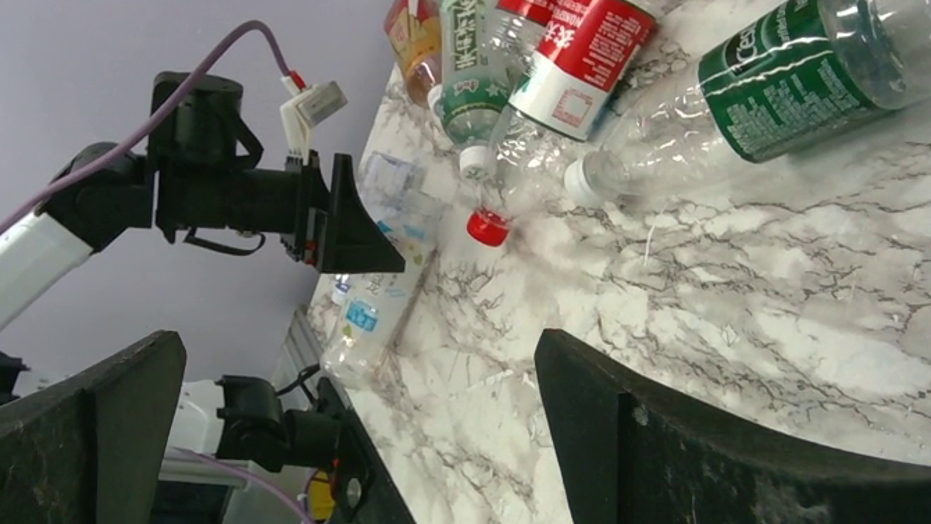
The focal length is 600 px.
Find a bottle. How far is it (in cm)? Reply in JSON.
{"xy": [856, 50], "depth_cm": 23.5}
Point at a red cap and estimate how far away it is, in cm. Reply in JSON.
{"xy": [488, 228], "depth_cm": 46.5}
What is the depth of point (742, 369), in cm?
30.2
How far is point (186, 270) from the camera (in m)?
0.872
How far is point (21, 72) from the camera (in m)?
0.724
